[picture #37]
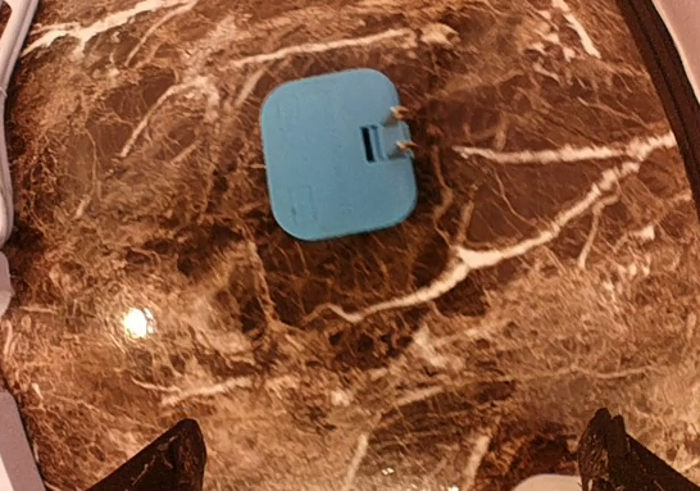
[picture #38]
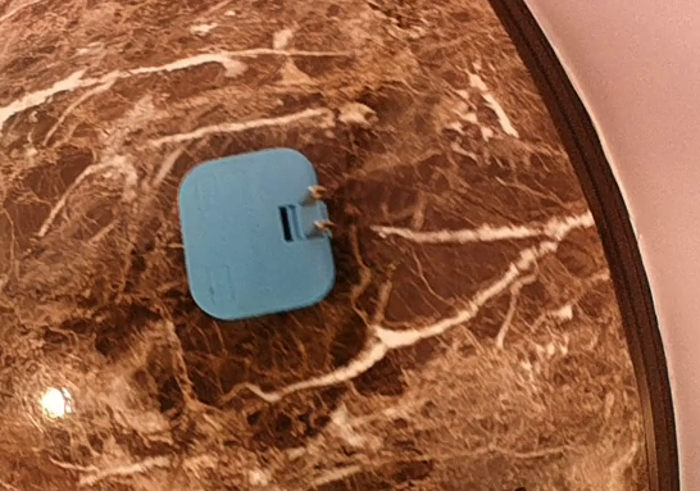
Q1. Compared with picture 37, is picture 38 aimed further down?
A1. no

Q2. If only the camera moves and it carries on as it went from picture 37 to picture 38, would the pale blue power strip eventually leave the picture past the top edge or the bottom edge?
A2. the bottom edge

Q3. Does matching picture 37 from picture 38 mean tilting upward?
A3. no

